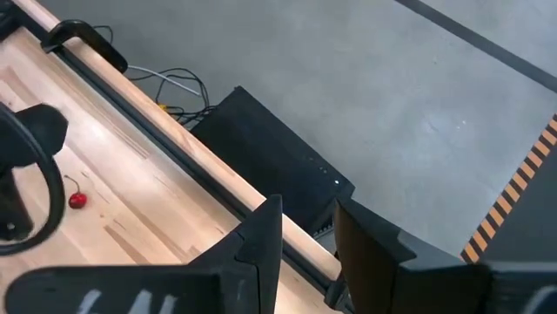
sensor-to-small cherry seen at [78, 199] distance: 415 mm
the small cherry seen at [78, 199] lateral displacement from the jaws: left by 316 mm
